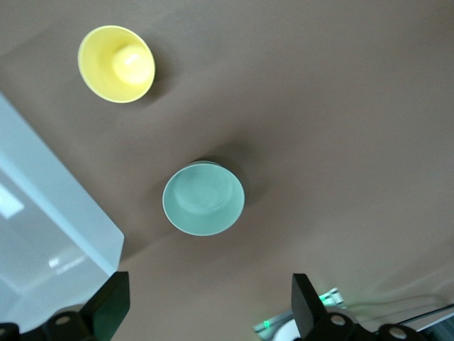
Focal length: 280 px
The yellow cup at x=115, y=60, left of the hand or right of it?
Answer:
For the yellow cup at x=115, y=60, it's left.
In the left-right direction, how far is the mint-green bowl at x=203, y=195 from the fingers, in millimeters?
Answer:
32 millimeters to the left or so.
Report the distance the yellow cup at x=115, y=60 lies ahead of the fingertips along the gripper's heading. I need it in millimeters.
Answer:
Roughly 205 millimeters ahead of the tips.
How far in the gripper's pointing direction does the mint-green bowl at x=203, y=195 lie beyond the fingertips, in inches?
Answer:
Looks like 11.5 inches.
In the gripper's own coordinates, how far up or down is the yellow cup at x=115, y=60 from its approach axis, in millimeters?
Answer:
Go 190 millimeters up.
